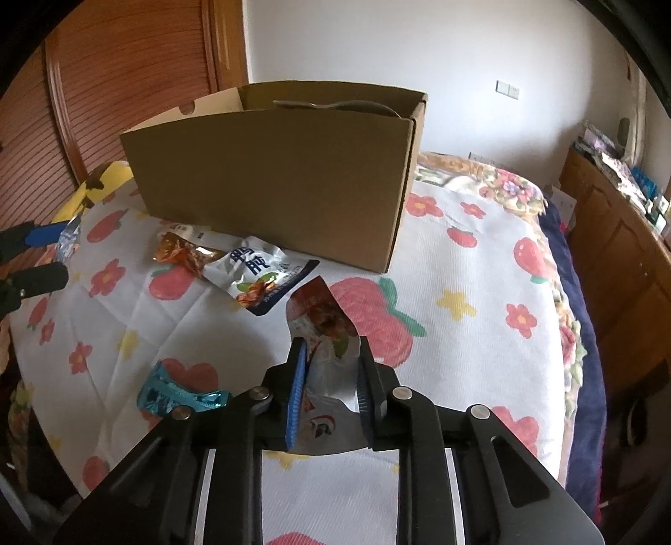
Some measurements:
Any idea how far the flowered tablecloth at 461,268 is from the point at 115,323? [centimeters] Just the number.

31.4

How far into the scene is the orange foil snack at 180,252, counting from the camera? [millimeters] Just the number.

200

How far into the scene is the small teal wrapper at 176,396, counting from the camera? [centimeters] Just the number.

11.8

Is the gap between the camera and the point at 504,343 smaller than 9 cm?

No

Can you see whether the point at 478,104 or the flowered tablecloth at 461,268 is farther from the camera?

point at 478,104

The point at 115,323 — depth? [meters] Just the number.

0.168

